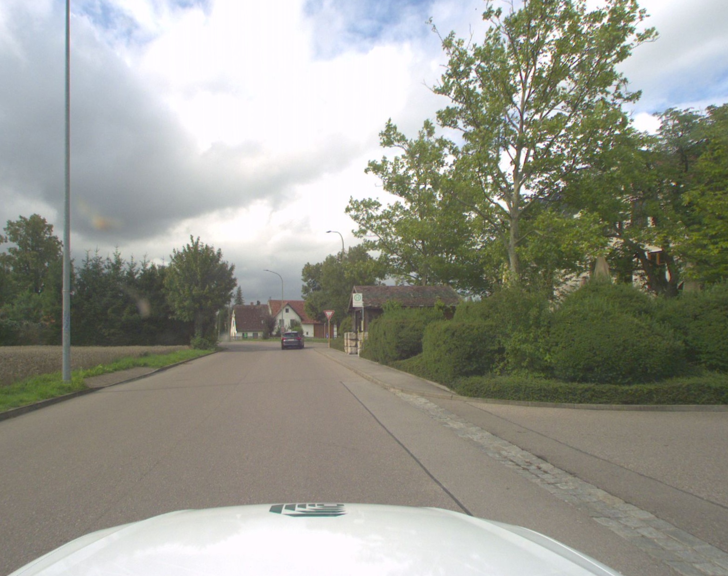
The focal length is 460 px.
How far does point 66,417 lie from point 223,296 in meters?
30.5

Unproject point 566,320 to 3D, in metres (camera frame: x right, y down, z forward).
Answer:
(3.82, 0.65, 9.45)

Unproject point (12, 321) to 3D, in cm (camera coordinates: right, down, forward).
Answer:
(-3100, 278, 3604)

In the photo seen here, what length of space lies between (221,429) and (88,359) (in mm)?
11370

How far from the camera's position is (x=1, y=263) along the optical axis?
69630mm

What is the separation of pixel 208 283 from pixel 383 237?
15446mm

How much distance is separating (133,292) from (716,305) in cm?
3993

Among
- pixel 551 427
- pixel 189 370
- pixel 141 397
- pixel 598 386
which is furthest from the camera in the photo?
pixel 189 370

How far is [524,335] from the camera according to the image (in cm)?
975

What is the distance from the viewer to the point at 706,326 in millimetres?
9675

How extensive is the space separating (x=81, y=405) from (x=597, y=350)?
418 inches

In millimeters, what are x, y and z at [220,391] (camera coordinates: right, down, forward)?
(-3897, 2727, 11638)

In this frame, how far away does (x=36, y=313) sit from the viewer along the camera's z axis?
130 ft

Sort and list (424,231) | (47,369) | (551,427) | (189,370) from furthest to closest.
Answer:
(424,231)
(189,370)
(47,369)
(551,427)

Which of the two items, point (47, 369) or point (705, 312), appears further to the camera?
point (47, 369)

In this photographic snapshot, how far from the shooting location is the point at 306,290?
54399 millimetres

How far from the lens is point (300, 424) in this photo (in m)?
7.38

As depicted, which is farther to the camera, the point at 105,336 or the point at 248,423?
the point at 105,336

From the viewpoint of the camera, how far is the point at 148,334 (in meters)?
38.8

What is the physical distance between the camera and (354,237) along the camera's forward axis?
30.2m

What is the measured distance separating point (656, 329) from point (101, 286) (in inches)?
1592

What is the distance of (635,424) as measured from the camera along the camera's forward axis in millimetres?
7523

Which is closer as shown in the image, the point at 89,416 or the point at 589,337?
the point at 89,416
